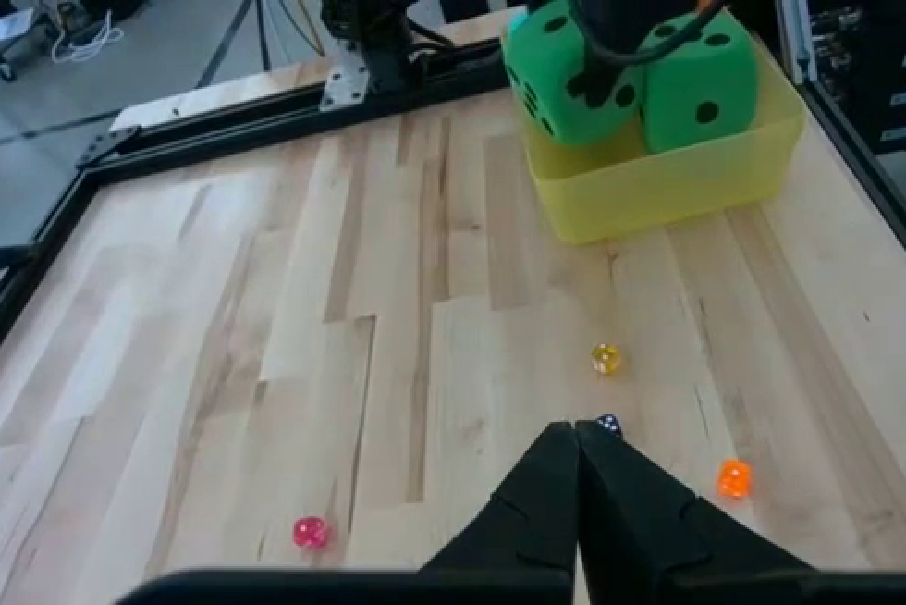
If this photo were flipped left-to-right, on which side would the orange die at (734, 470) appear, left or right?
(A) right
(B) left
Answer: B
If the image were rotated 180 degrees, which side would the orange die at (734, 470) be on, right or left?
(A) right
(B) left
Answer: B
